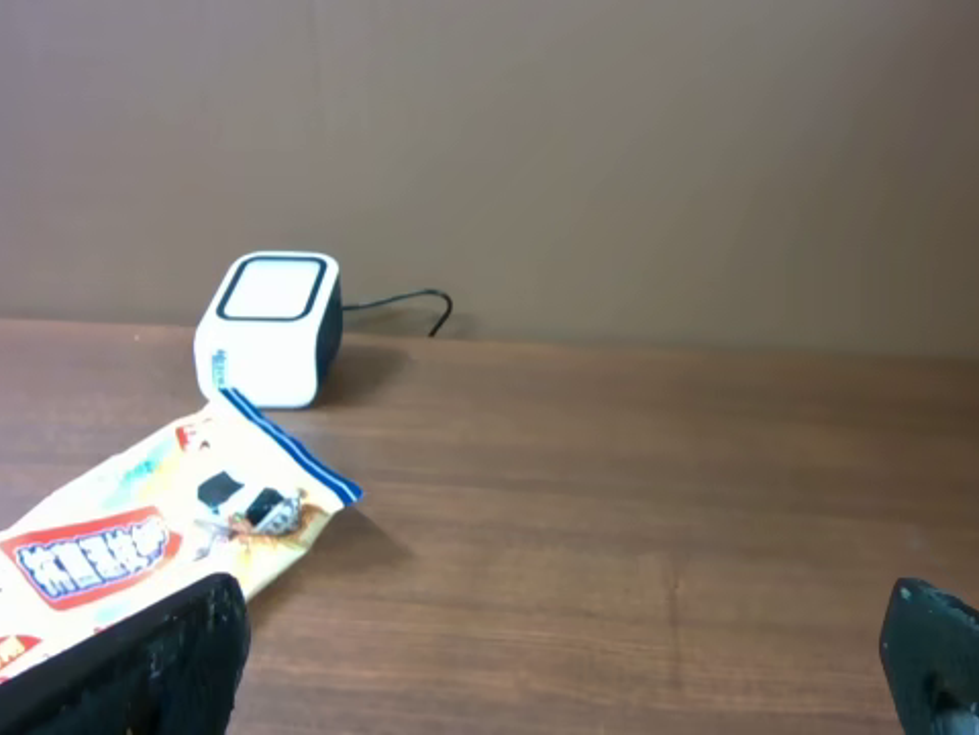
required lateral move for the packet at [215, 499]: left
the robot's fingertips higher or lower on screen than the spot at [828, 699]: higher
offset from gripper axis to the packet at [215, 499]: 18.1 cm left, 13.1 cm down
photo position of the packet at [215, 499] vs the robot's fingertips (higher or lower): higher
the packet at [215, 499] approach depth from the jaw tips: 20.5 cm
